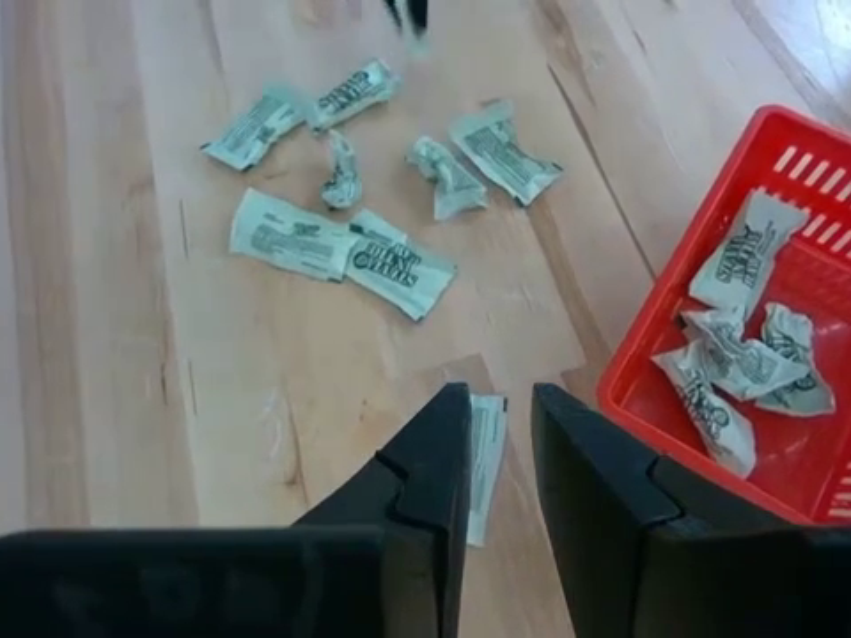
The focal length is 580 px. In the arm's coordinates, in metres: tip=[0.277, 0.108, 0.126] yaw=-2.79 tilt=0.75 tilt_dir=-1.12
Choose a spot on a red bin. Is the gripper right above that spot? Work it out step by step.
Red bin: at (844, 303)
Spot straight below the gripper: (516, 488)
Gap right in the image ≈ 0.150 m
Gap up in the image ≈ 0.079 m
Image right, in the arm's axes = (cos(yaw), sin(yaw)) = (cos(-2.79), sin(-2.79)) = (-0.939, -0.344)
Image up, in the arm's axes = (-sin(yaw), cos(yaw)) = (0.344, -0.939)
Move = gap right · image right + gap up · image up = 0.150 · (-0.939, -0.344) + 0.079 · (0.344, -0.939) = (-0.114, -0.126) m
New position = tip + move = (0.277, 0.108) + (-0.114, -0.126) = (0.163, -0.018) m
Distance to move = √((-0.114)² + (-0.126)²) = 0.170 m
Lined up (within 0.02 m)? 0.170 ≥ 0.02, so no
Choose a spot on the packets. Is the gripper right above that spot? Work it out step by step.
Packets: at (337, 240)
Spot straight below the gripper: (516, 488)
Gap right in the image ≈ -0.082 m
Gap up in the image ≈ 0.115 m
Image right, in the arm's axes = (cos(yaw), sin(yaw)) = (cos(-2.79), sin(-2.79)) = (-0.939, -0.344)
Image up, in the arm's axes = (-sin(yaw), cos(yaw)) = (0.344, -0.939)
Move = gap right · image right + gap up · image up = -0.082 · (-0.939, -0.344) + 0.115 · (0.344, -0.939) = (0.117, -0.080) m
New position = tip + move = (0.277, 0.108) + (0.117, -0.080) = (0.394, 0.028) m
Distance to move = √(0.117² + (-0.080)²) = 0.142 m
Lined up (within 0.02 m)? 0.142 ≥ 0.02, so no
